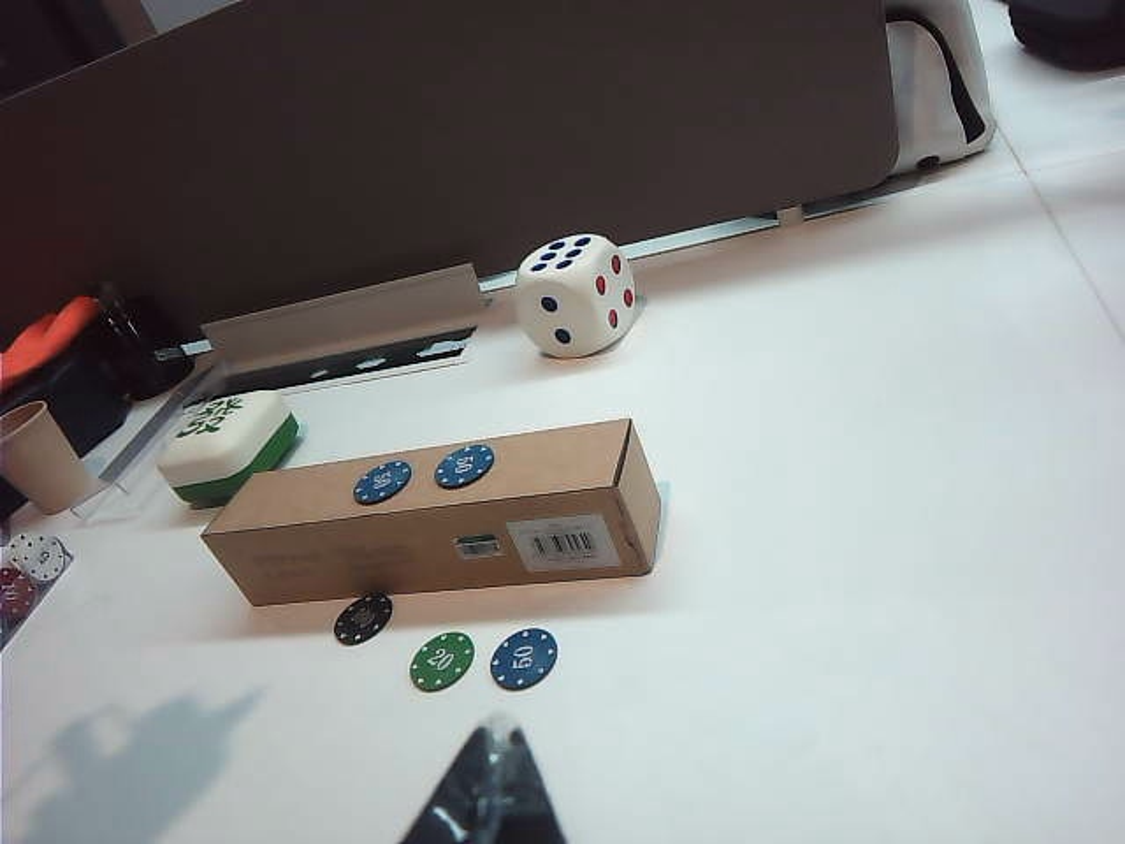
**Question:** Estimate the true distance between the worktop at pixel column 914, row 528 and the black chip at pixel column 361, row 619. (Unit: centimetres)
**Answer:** In the real scene, the worktop at pixel column 914, row 528 and the black chip at pixel column 361, row 619 are separated by 34 cm, point to point.

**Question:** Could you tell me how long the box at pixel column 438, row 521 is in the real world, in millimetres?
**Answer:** Taking its longest dimension, the box at pixel column 438, row 521 measures about 301 mm.

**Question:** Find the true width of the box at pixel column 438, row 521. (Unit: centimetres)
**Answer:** The box at pixel column 438, row 521 is roughly 9 cm across.

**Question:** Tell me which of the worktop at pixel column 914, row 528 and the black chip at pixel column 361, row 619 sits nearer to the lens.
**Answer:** Out of the worktop at pixel column 914, row 528 and the black chip at pixel column 361, row 619, closest to the camera is the worktop.

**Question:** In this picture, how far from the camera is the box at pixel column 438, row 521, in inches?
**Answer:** In this image, the depth of the box at pixel column 438, row 521 is roughly 19 in.

